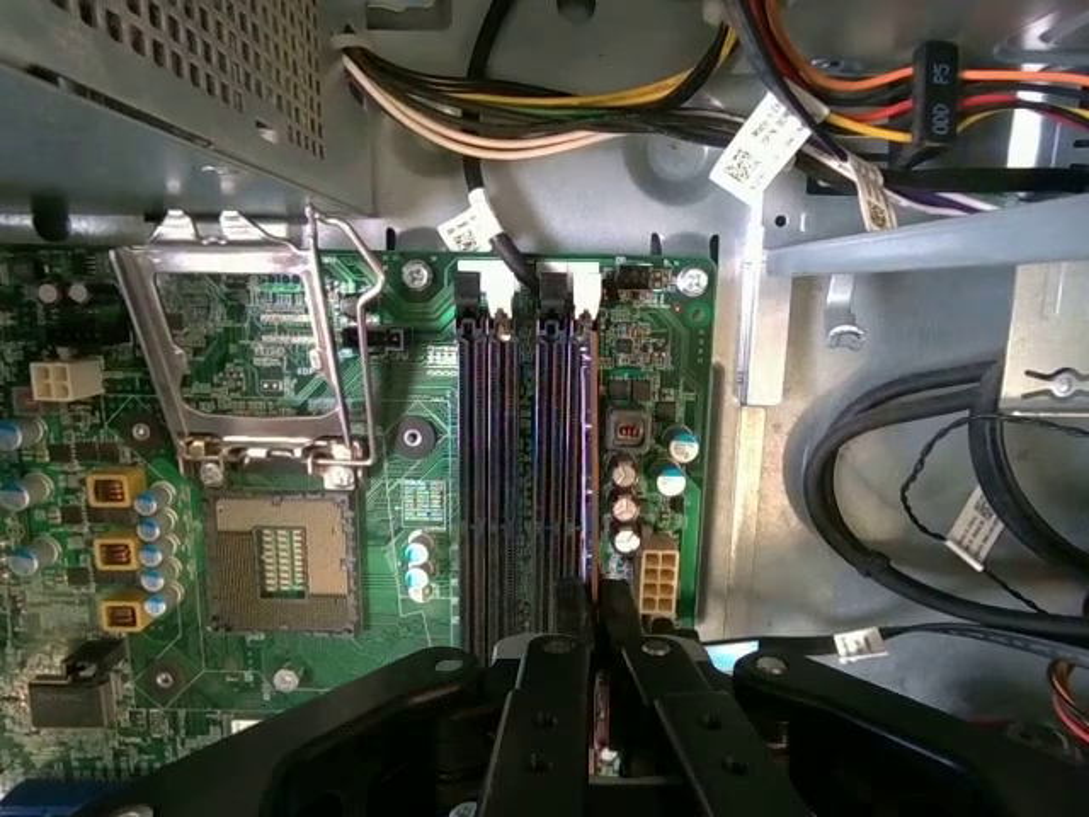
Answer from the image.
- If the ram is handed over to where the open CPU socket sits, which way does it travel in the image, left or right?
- left
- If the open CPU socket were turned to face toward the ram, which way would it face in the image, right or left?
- right
